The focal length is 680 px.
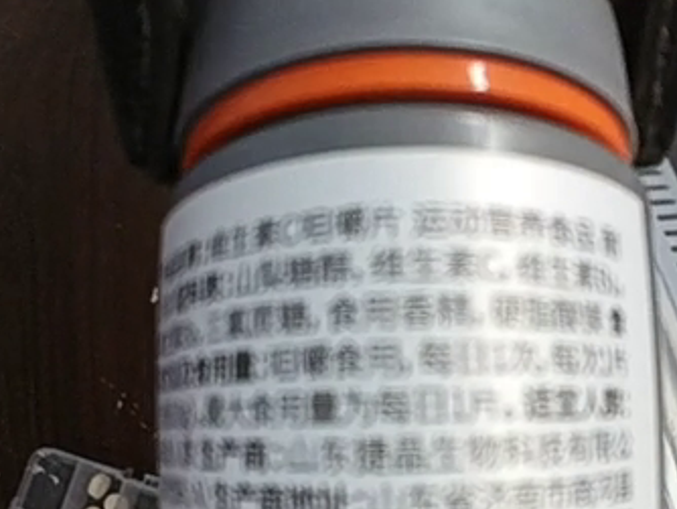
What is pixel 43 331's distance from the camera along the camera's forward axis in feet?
1.135

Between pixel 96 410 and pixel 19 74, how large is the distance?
0.281 meters

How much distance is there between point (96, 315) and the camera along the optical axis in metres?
0.350

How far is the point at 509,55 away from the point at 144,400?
0.303m

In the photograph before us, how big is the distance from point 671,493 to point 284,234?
0.302 metres

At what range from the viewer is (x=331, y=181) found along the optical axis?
5.3 centimetres

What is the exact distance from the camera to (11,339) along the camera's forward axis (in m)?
0.344

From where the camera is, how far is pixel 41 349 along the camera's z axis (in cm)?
34.0

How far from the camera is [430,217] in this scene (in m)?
0.051

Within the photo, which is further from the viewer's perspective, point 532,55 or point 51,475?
point 51,475

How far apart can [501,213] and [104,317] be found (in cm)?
32.9

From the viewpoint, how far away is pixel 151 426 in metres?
0.317

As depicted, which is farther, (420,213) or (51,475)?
(51,475)

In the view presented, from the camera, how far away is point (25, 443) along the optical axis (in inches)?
12.34

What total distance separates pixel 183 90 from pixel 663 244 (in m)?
0.350

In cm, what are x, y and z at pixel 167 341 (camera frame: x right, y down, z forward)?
(-1.6, 0.8, 6.2)

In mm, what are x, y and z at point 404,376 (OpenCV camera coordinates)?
(5, 8, 47)

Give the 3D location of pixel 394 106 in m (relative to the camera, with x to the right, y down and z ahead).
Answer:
(0.004, -0.012, 0.055)

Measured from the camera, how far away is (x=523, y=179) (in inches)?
2.07
